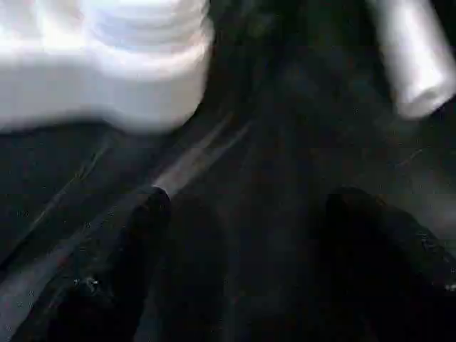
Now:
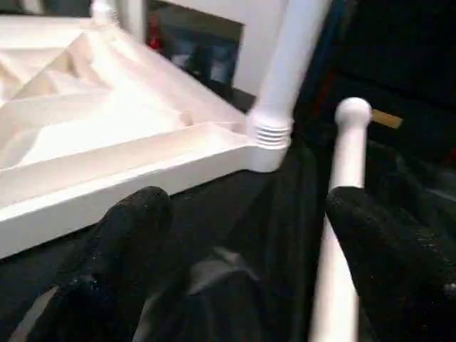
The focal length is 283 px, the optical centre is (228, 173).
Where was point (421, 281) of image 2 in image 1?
on the gripper
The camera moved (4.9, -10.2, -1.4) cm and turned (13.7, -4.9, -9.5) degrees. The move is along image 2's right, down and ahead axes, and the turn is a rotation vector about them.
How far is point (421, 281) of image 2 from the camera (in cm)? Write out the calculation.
Match in image 1: it moves with the camera, so can't triangulate
Estimated depth ≈ 6.4 cm
